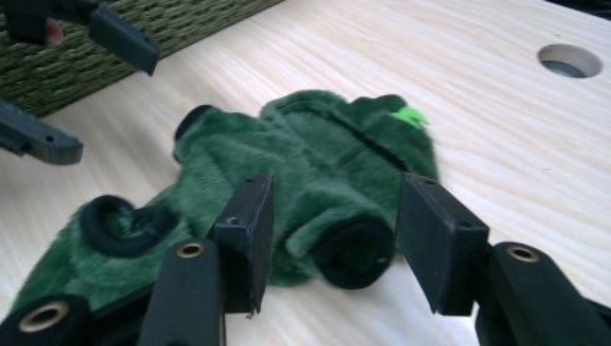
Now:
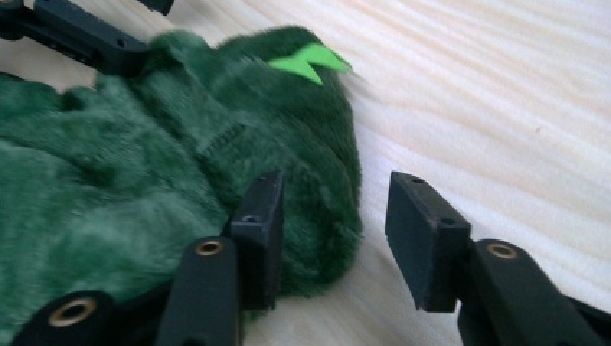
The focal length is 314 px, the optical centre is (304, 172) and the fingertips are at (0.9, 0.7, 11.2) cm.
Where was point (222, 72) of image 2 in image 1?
[370, 117]
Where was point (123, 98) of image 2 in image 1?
[288, 127]
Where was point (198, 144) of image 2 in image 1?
[327, 161]
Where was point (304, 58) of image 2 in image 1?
[407, 114]
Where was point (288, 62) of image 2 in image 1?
[398, 116]
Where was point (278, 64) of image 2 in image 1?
[396, 115]
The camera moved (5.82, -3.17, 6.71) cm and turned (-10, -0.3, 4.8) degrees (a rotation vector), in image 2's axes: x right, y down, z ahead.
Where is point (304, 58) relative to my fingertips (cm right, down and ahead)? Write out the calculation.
In image 1: (407, 114)
Lens distortion: small
Corrected for the turn = (407, 114) rotated by (10, 0.3, -4.8) degrees = (406, 46)
Disparity in x = 406 - 304 = 102 px
Pixels from centre = 406 - 304 = 102 px
Depth = (focal length · move right - pixels from centre · move ahead) / disparity = (314 · 5.82 - 102 · 6.71) / 102 = (1827.48 - 684.42) / 102 = 1143.06 / 102 = 11.2 cm
Right of the camera = (x - centre x) · depth / focal length = (304 - 304) · 11.2 / 314 = 0.0 cm
Down from the camera = (y - centre y) · depth / focal length = (58 - 172) · 11.2 / 314 = -4.1 cm
From the fingertips = (right, down, depth) - fingertips = (0.0, -4.1, 11.2) - (0.9, 0.7, 11.2) = (-0.9, -4.8, 0.0) cm
Would the fingertips close on that exact spot? no
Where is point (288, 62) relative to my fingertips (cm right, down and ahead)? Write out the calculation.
In image 1: (398, 116)
Lens distortion: small
Corrected for the turn = (398, 116) rotated by (10, 0.3, -4.8) degrees = (397, 49)
Disparity in x = 397 - 288 = 109 px
Pixels from centre = 397 - 304 = 93 px
Depth = (focal length · move right - pixels from centre · move ahead) / disparity = (314 · 5.82 - 93 · 6.71) / 109 = (1827.48 - 624.03) / 109 = 1203.45 / 109 = 11.0 cm
Right of the camera = (x - centre x) · depth / focal length = (288 - 304) · 11.0 / 314 = -0.6 cm
Down from the camera = (y - centre y) · depth / focal length = (62 - 172) · 11.0 / 314 = -3.9 cm
From the fingertips = (right, down, depth) - fingertips = (-0.6, -3.9, 11.0) - (0.9, 0.7, 11.2) = (-1.5, -4.6, -0.2) cm
Would the fingertips close on that exact spot? no
